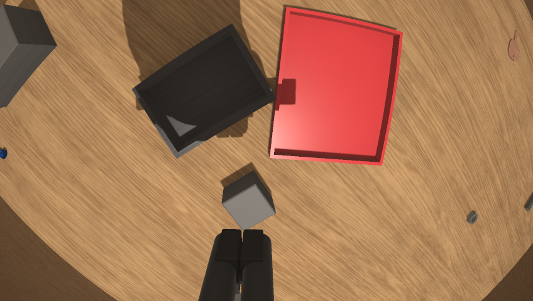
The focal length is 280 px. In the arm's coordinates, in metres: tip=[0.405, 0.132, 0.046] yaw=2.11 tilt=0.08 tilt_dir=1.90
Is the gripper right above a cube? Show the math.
Cube: pixel (247, 200)
Where the gripper would land: (241, 162)
Gap right in the picture ≈ 0.004 m
Gap up in the picture ≈ -0.024 m
Picture right, in the arm's axes = (cos(yaw), sin(yaw)) = (cos(2.11), sin(2.11)) = (-0.513, 0.858)
Picture up, in the arm's axes = (-sin(yaw), cos(yaw)) = (-0.858, -0.513)
Move = gap right × picture right + gap up × picture up = 0.004 × (-0.513, 0.858) + (-0.024) × (-0.858, -0.513) = (0.019, 0.016) m
Goal = tip + move = (0.405, 0.132) + (0.019, 0.016) = (0.424, 0.148) m
Length of the move = √(0.019² + 0.016²) = 0.025 m
Lined up (within 0.02 m)? 0.025 ≥ 0.02, so no
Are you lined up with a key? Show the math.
Key: pixel (513, 48)
Where the gripper would land: (241, 162)
Gap right in the picture ≈ 0.359 m
Gap up in the picture ≈ 0.152 m
Picture right, in the arm's axes = (cos(yaw), sin(yaw)) = (cos(2.11), sin(2.11)) = (-0.513, 0.858)
Picture up, in the arm's axes = (-sin(yaw), cos(yaw)) = (-0.858, -0.513)
Move = gap right × picture right + gap up × picture up = 0.359 × (-0.513, 0.858) + 0.152 × (-0.858, -0.513) = (-0.315, 0.230) m
Goal = tip + move = (0.405, 0.132) + (-0.315, 0.230) = (0.090, 0.362) m
Length of the move = √((-0.315)² + 0.230²) = 0.390 m
Lined up (within 0.02 m)? 0.390 ≥ 0.02, so no
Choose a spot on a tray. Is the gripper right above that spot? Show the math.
Tray: pixel (203, 91)
Where the gripper would land: (241, 162)
Gap right in the picture ≈ -0.033 m
Gap up in the picture ≈ 0.069 m
Picture right, in the arm's axes = (cos(yaw), sin(yaw)) = (cos(2.11), sin(2.11)) = (-0.513, 0.858)
Picture up, in the arm's axes = (-sin(yaw), cos(yaw)) = (-0.858, -0.513)
Move = gap right × picture right + gap up × picture up = -0.033 × (-0.513, 0.858) + 0.069 × (-0.858, -0.513) = (-0.042, -0.064) m
Goal = tip + move = (0.405, 0.132) + (-0.042, -0.064) = (0.363, 0.068) m
Length of the move = √((-0.042)² + (-0.064)²) = 0.077 m
Lined up (within 0.02 m)? 0.077 ≥ 0.02, so no
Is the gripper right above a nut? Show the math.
Nut: pixel (472, 217)
Where the gripper would land: (241, 162)
Gap right in the picture ≈ 0.318 m
Gap up in the picture ≈ -0.090 m
Picture right, in the arm's axes = (cos(yaw), sin(yaw)) = (cos(2.11), sin(2.11)) = (-0.513, 0.858)
Picture up, in the arm's axes = (-sin(yaw), cos(yaw)) = (-0.858, -0.513)
Move = gap right × picture right + gap up × picture up = 0.318 × (-0.513, 0.858) + (-0.090) × (-0.858, -0.513) = (-0.086, 0.319) m
Goal = tip + move = (0.405, 0.132) + (-0.086, 0.319) = (0.319, 0.451) m
Length of the move = √((-0.086)² + 0.319²) = 0.330 m
Lined up (within 0.02 m)? 0.330 ≥ 0.02, so no
